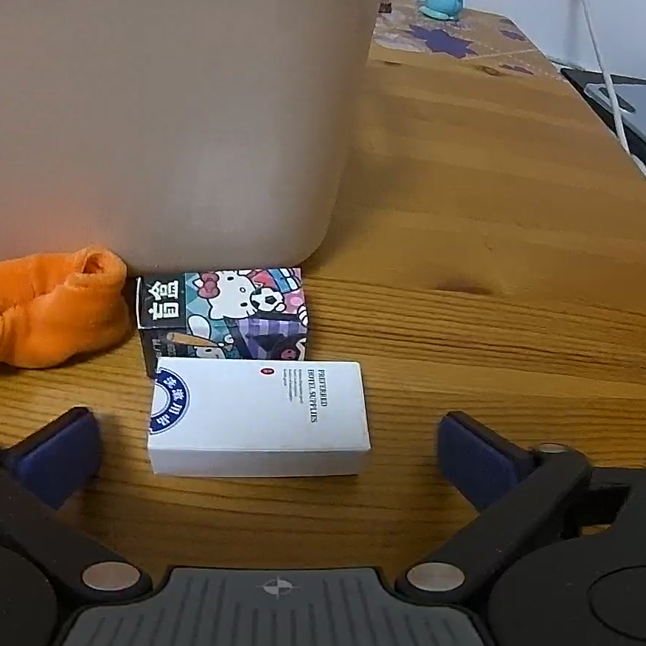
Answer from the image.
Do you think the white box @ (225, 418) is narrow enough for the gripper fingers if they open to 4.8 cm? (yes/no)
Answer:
yes
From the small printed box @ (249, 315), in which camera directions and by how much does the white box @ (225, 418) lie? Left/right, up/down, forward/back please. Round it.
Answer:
left 1 cm, then down 3 cm, then back 2 cm
